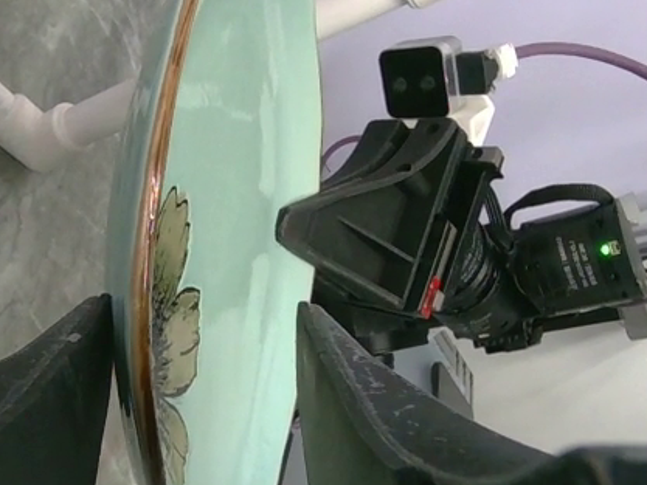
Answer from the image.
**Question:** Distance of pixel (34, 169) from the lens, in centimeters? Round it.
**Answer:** about 41 cm

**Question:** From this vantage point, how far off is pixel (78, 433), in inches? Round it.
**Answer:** about 4 in

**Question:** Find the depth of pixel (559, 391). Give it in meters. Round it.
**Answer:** about 1.35 m

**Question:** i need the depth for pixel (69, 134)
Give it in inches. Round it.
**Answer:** about 15 in

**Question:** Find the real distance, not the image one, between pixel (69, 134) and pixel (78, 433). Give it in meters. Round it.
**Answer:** about 0.32 m

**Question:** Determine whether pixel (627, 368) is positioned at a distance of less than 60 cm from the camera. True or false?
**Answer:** false

